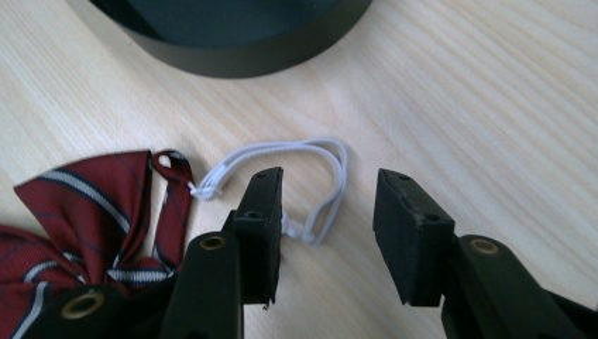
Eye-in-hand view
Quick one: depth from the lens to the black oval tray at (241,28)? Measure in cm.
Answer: Around 14.9 centimetres.
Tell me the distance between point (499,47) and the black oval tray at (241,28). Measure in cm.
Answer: Around 12.3 centimetres.
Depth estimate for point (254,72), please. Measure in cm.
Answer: Around 14.2 centimetres.
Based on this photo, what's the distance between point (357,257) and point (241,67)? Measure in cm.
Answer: Around 9.8 centimetres.
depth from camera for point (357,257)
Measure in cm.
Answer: Around 13.5 centimetres.
